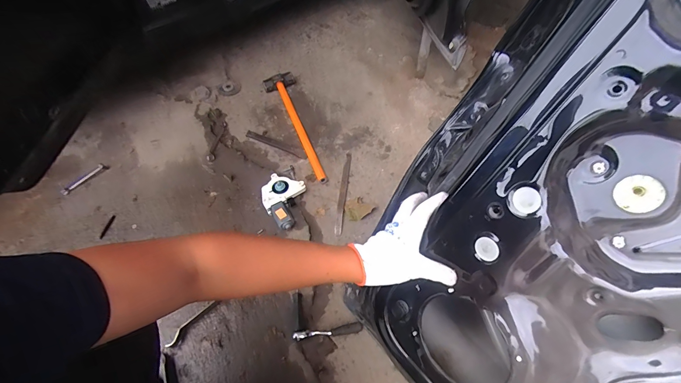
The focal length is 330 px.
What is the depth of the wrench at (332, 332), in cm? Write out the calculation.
Edges: (292, 337), (363, 326)
Physical span across the view ≈ 15.6 cm
Span in pixels = sqrt((363 - 292)^2 + (337 - 326)^2) = 72 px
Distance = focal length * physical span / span in pixels = 330 * 15.6 / 72 = 71.5 cm
